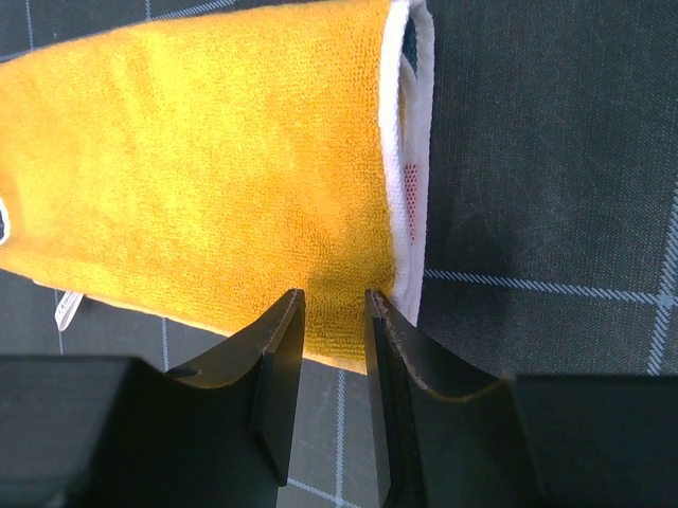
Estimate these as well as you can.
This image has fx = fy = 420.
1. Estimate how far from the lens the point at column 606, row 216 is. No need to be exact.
The point at column 606, row 216 sits about 12 cm away.
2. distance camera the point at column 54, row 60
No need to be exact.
The camera is 20 cm from the point at column 54, row 60.
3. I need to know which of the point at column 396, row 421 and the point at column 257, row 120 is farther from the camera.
The point at column 257, row 120 lies farther out.
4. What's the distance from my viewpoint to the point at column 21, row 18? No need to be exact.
Roughly 25 cm from the viewpoint.
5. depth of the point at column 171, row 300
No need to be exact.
19 cm from the camera.
